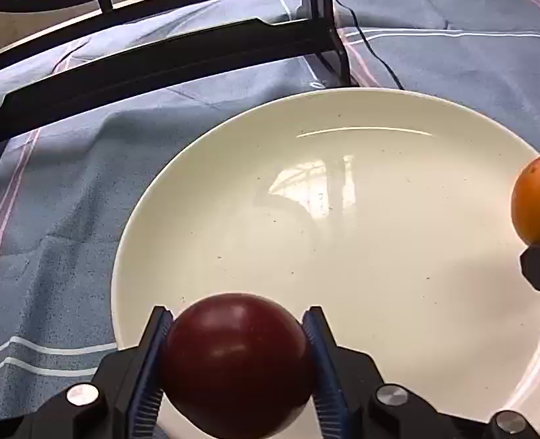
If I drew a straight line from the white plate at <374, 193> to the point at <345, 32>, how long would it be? It's about 10.0 inches.
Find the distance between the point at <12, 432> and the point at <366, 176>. About 9.1 inches, straight-line.
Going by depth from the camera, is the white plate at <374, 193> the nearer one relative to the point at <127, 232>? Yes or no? no
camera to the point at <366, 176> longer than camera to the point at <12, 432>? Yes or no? yes
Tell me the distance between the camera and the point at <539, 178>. The depth is 4.5 inches.
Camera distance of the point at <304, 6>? That's 12.8 inches.
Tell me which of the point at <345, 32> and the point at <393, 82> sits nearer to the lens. The point at <393, 82>, by the look of it.
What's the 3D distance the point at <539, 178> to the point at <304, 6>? Best guess: 11.0 inches.
